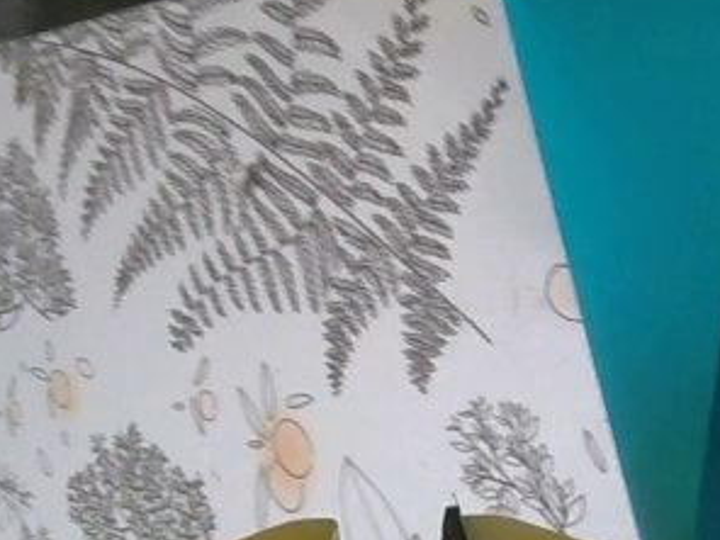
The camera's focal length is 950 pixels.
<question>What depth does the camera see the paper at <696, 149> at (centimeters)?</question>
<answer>11.2 cm</answer>
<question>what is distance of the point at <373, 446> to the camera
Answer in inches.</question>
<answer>6.3 in</answer>
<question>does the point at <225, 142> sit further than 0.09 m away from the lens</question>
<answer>yep</answer>
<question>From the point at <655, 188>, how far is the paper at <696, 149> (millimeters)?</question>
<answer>7 mm</answer>
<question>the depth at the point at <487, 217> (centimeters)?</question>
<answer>13.7 cm</answer>
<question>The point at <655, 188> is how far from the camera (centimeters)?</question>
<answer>11.6 cm</answer>
